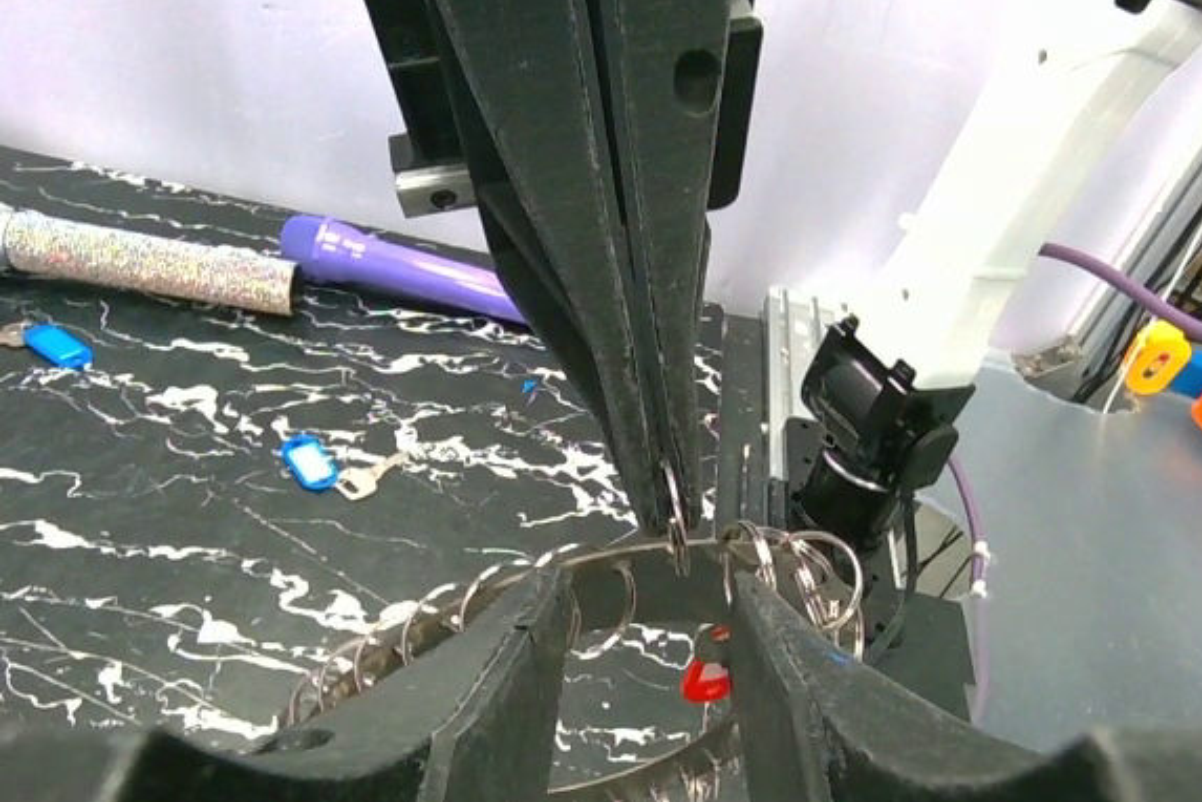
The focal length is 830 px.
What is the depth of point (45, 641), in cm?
39.0
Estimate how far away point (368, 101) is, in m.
0.663
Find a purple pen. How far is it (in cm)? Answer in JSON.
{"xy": [338, 255], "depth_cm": 61.1}
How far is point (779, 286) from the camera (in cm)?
76.3
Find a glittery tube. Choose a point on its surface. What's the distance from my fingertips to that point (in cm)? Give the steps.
Where the fingertips would meet: pixel (645, 588), depth ≈ 14.9 cm
Glittery tube: pixel (221, 276), depth ≈ 57.5 cm
Forward = object depth − fingertip depth = 57.5 − 14.9 = 42.6 cm
Right of the fingertips ≈ -30.5 cm
Down from the fingertips ≈ -16.7 cm
Distance = √(forward² + right² + down²) = √(42.6² + (-30.5)² + (-16.7)²) = 55.0 cm
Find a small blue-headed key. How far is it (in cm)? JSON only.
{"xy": [63, 349], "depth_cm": 52.6}
